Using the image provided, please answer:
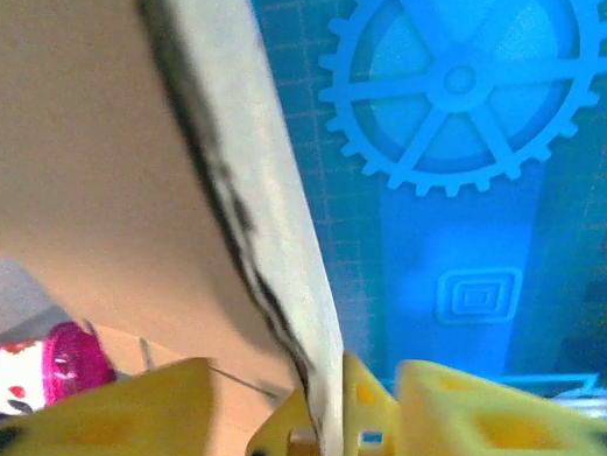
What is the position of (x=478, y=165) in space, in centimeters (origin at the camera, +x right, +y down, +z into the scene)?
(20.1, -7.2, 52.1)

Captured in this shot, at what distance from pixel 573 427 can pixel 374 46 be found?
0.433 meters

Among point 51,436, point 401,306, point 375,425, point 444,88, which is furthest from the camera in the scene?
point 401,306

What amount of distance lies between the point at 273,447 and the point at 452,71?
431 mm

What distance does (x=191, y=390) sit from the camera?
0.085m

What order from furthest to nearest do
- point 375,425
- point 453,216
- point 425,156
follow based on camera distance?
point 453,216 → point 425,156 → point 375,425

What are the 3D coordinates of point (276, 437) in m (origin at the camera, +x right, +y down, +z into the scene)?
(-0.007, 0.054, 0.118)

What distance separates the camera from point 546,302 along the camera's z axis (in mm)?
651

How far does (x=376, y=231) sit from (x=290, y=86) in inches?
8.69

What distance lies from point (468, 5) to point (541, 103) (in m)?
0.133

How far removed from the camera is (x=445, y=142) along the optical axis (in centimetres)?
50.6

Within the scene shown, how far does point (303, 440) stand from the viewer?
0.118 metres

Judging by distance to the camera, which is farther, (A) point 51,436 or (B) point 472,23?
(B) point 472,23

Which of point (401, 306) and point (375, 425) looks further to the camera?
point (401, 306)

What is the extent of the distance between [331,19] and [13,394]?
45.7 cm

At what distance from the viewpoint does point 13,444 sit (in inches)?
2.40

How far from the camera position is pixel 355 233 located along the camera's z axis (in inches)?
23.44

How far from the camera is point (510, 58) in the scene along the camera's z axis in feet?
1.454

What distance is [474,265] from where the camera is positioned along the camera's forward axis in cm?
61.6

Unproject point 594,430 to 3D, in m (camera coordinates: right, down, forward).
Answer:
(0.041, 0.028, 0.064)

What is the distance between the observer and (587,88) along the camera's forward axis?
0.455m

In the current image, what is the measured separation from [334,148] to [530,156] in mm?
221
